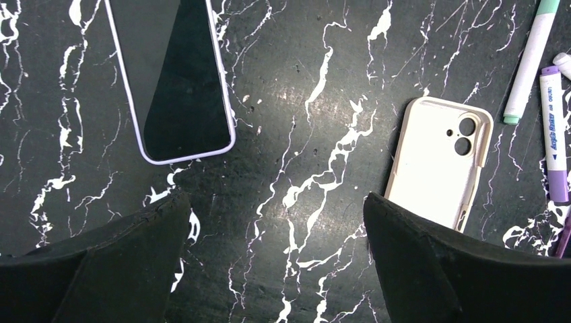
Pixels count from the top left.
Robot, how far forward along the gripper's pointing direction is the white pen at pixel 542,25 from your fingertips? Give it in millimetres. Number only.
162
Still short of the phone case at pixel 435,175 after the jaws advance 200 mm straight ahead? Yes or no?
no
Figure out whether the white pen at pixel 542,25 lies left or right of the hand.
right
Do I correct left or right to get aligned with the phone case at pixel 435,175?
right
